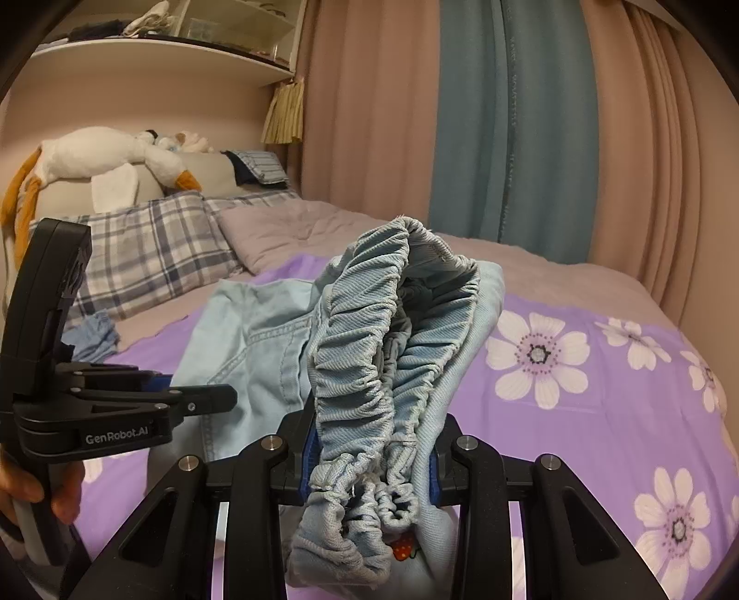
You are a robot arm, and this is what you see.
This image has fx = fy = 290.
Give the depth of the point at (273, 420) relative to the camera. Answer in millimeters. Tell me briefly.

Seen from the camera, the point at (273, 420) lies at a depth of 147 millimeters.

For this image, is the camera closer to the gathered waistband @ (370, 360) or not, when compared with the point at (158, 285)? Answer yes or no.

Yes

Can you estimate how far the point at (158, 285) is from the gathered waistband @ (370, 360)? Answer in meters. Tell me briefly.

The 3D distance between the gathered waistband @ (370, 360) and the point at (158, 285) comes to 0.813 meters.

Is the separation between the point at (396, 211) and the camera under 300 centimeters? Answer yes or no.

Yes

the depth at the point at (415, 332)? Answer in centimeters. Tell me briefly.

The depth of the point at (415, 332) is 10.9 centimeters.

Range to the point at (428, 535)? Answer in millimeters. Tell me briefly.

Seen from the camera, the point at (428, 535) lies at a depth of 68 millimeters.

